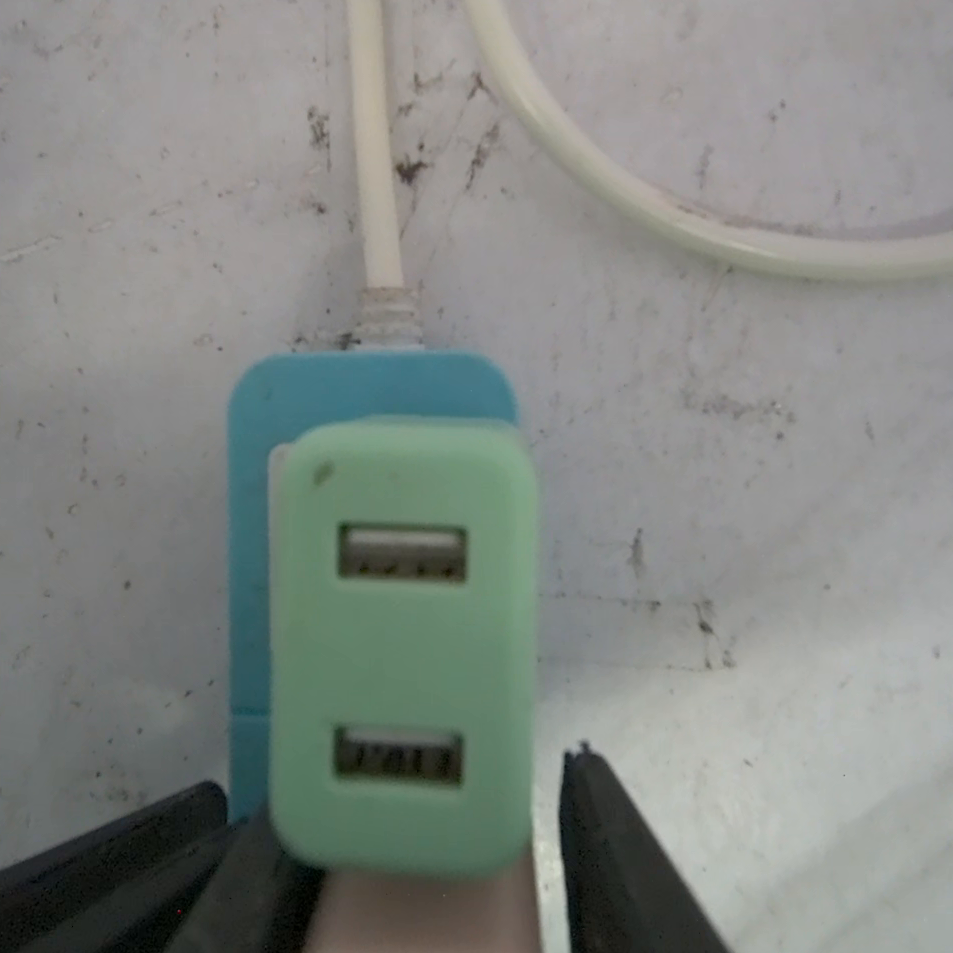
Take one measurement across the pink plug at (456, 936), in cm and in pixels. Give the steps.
Actual size ≈ 2.4 cm
Endpoints: (308, 936), (540, 936)
Apparent size = 540 - 308 = 232 px
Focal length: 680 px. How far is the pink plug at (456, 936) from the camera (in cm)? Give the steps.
Distance from the camera = focal length × actual size / apparent size = 680 × 2.4 / 232 = 7.0 cm
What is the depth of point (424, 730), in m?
0.064
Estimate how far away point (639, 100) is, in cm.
13.7
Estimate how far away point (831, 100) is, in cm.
13.4
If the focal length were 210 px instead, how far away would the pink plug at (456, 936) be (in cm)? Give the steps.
Distance from the camera = focal length × actual size / apparent size = 210 × 2.4 / 232 = 2.2 cm
